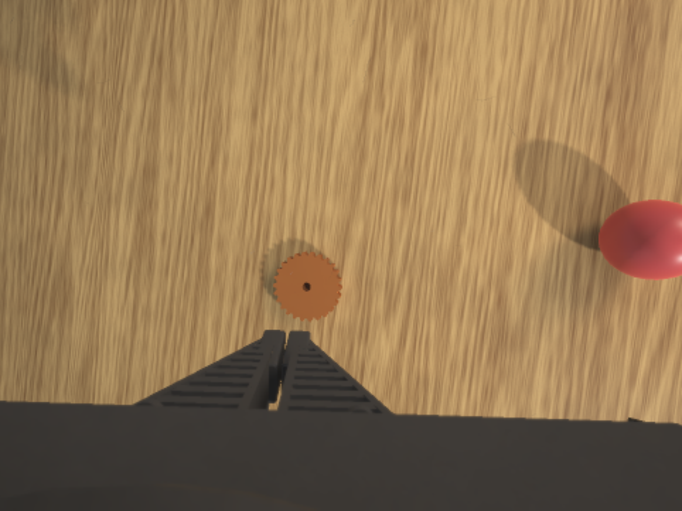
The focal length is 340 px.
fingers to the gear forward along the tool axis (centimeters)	10.1
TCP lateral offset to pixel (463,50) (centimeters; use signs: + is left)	-9.5
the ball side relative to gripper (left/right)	right
